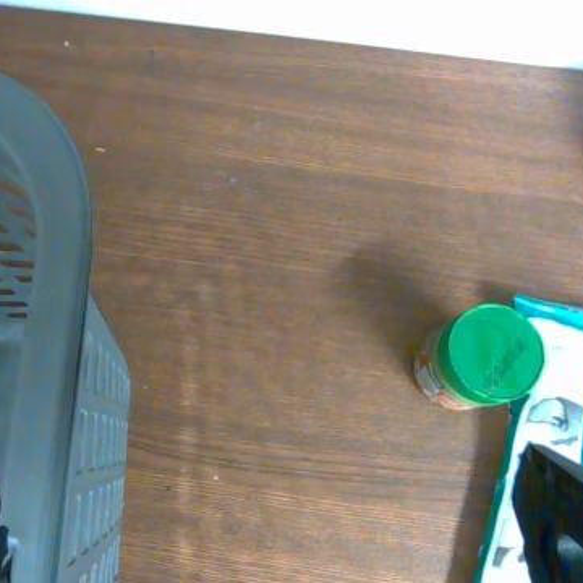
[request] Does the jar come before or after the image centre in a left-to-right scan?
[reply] after
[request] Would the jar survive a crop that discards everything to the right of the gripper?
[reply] no
